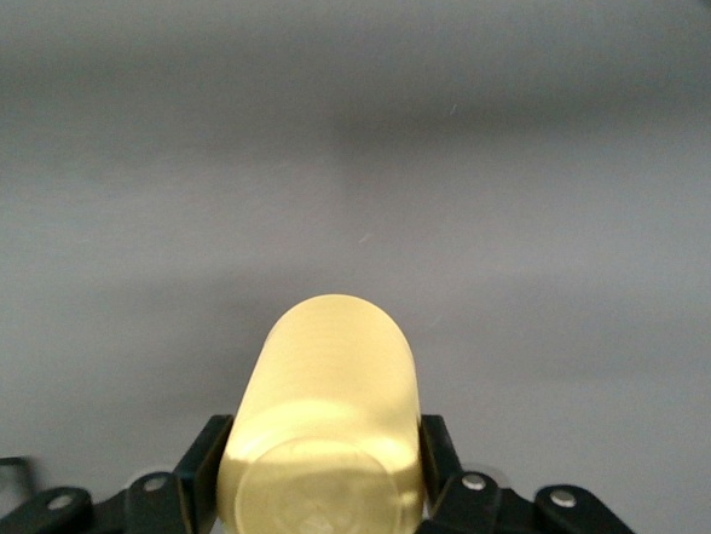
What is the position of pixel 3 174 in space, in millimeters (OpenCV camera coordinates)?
(-280, -73, 366)

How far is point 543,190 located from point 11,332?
0.449 meters

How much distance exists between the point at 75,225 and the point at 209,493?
0.319 meters

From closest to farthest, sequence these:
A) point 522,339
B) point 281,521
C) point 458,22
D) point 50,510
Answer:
point 50,510 < point 281,521 < point 458,22 < point 522,339

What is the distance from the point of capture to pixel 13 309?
1.265ft

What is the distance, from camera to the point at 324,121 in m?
0.347

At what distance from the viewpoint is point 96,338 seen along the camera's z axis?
387mm

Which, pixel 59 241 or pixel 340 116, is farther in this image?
pixel 59 241

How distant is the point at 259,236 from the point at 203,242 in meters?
0.045

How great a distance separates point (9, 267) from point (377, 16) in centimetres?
35.3

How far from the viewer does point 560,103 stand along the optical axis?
0.337 meters

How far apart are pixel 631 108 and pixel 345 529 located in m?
0.343

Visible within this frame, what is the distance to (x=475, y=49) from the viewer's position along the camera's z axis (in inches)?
13.14

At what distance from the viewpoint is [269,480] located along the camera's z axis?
0.402ft

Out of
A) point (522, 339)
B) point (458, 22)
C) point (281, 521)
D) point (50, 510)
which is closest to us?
point (50, 510)

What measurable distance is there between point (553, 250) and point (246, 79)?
10.32 inches

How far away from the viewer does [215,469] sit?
0.433ft

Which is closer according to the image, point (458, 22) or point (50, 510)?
point (50, 510)

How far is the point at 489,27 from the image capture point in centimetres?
33.1

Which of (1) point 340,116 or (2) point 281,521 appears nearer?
(2) point 281,521

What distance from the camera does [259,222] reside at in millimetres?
363

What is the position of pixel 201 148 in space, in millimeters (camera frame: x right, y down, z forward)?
(-117, -90, 355)

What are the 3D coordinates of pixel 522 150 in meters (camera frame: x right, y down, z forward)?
(0.122, -0.085, 0.344)
